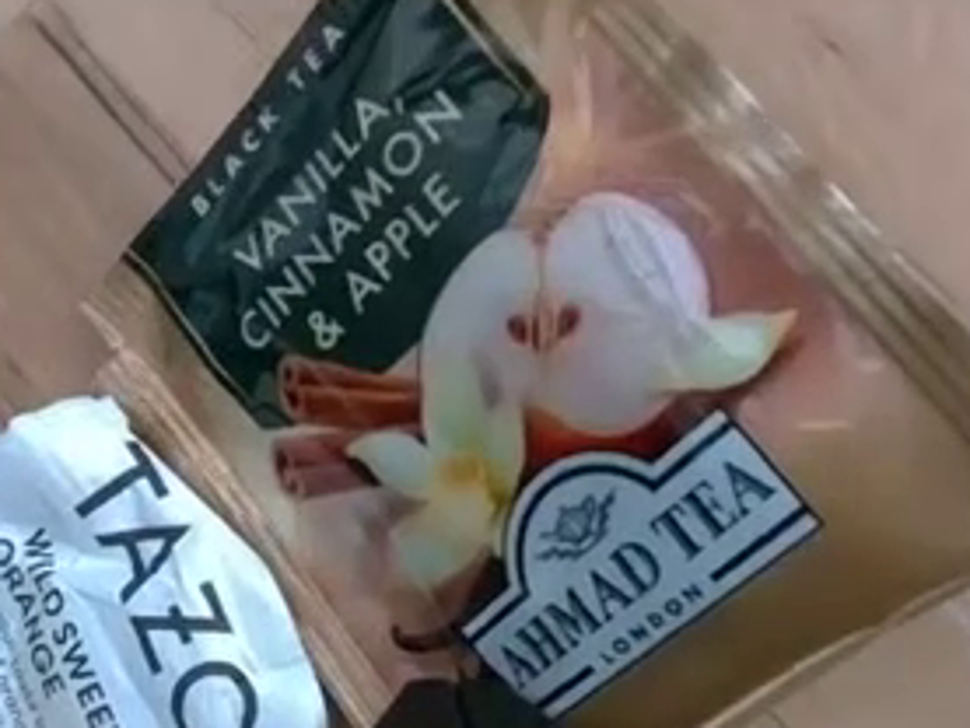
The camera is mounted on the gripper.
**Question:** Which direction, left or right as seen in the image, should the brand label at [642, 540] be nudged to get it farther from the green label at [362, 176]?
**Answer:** Right

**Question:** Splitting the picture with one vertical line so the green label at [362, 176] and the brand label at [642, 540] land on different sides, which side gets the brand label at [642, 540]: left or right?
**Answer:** Right

